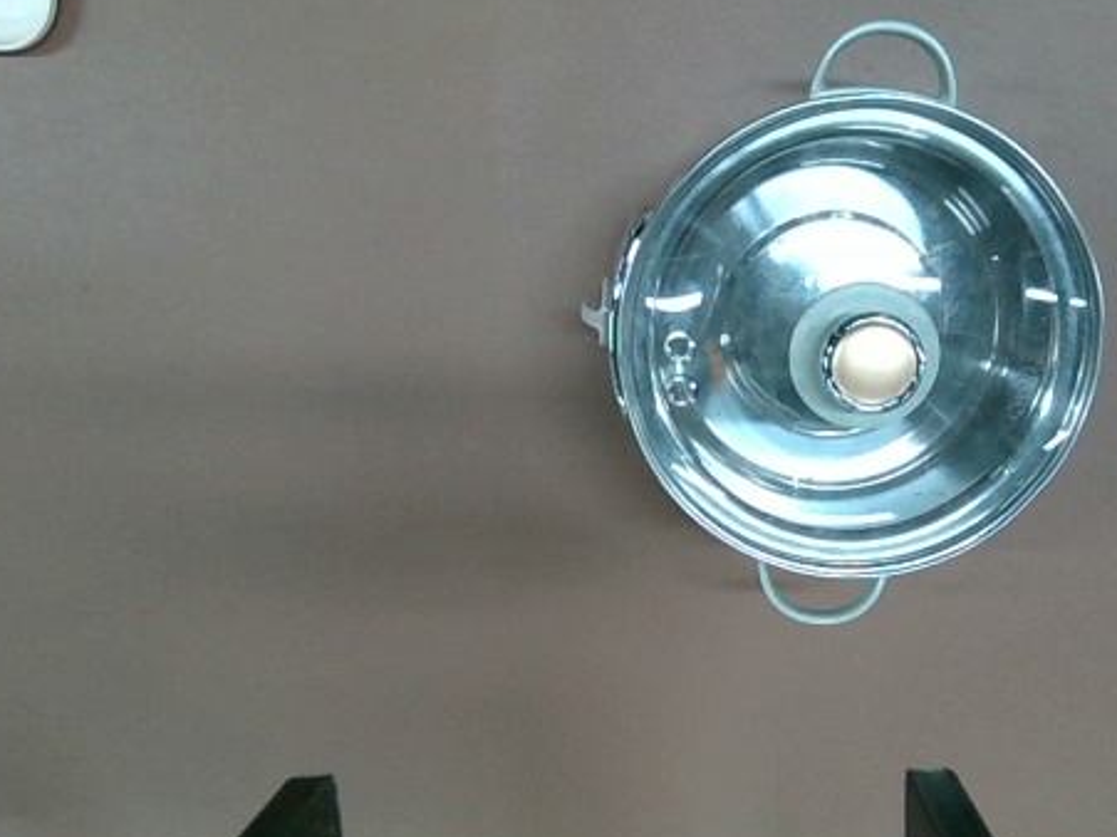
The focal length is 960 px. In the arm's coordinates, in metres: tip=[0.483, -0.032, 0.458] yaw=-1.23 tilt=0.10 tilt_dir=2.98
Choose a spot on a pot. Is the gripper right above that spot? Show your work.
Pot: pixel (848, 323)
Where the gripper would land: (691, 415)
Error right in the picture ≈ 0.073 m
Error up in the picture ≈ 0.056 m
Picture right, in the arm's axes = (cos(yaw), sin(yaw)) = (cos(-1.23), sin(-1.23)) = (0.334, -0.942)
Picture up, in the arm's axes = (-sin(yaw), cos(yaw)) = (0.942, 0.334)
Move = error right * picture right + error up * picture up = 0.073 * (0.334, -0.942) + 0.056 * (0.942, 0.334) = (0.077, -0.050) m
New position = tip + move = (0.483, -0.032) + (0.077, -0.050) = (0.560, -0.082) m
Distance to move = sqrt(0.077^2 + (-0.050)^2) = 0.092 m
Lined up (within 0.02 m)? 0.092 >= 0.02, so no
